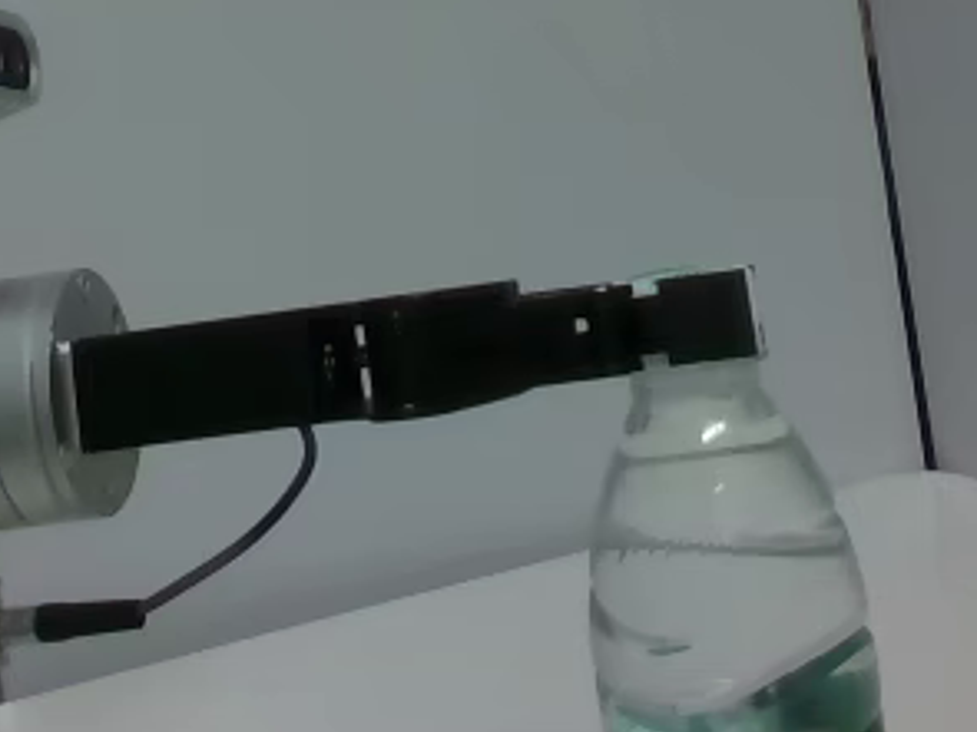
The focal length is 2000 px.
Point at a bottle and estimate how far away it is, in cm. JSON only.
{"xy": [733, 657], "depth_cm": 41.4}
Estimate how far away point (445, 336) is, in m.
0.428
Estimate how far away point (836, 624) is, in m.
0.420
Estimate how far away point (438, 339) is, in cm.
42.8
